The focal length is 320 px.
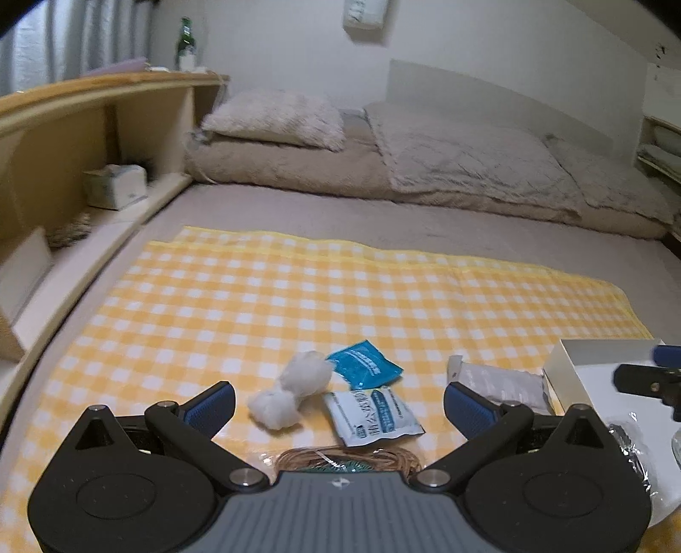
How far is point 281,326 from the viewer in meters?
0.378

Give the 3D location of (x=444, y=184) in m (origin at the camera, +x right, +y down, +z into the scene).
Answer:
(0.279, -0.335, 0.762)

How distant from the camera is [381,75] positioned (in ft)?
2.891

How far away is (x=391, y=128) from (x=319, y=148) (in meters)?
0.228

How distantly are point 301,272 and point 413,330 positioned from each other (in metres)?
0.187

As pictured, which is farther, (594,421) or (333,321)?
(333,321)

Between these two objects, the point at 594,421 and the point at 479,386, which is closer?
the point at 594,421

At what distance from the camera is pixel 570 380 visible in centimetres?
29.5

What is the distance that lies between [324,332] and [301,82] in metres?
0.974

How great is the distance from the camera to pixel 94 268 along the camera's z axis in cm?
37.6

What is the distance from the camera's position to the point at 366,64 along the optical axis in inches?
33.68

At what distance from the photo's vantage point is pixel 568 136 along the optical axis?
0.975 metres

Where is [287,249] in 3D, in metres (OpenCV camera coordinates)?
(-0.086, -0.100, 0.509)

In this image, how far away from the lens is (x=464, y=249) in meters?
0.601

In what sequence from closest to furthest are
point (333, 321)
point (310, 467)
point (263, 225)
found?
1. point (310, 467)
2. point (333, 321)
3. point (263, 225)

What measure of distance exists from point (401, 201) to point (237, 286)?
0.526m

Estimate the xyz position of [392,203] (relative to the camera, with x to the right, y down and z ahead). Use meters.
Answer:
(0.134, -0.270, 0.764)

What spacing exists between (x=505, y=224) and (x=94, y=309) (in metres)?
0.913

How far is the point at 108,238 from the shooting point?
436 mm

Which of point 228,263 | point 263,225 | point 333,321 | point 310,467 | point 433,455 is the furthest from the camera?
point 263,225

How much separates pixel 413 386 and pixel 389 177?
59.1 cm

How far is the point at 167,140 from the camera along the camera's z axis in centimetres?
66.7

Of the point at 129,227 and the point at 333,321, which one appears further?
the point at 129,227
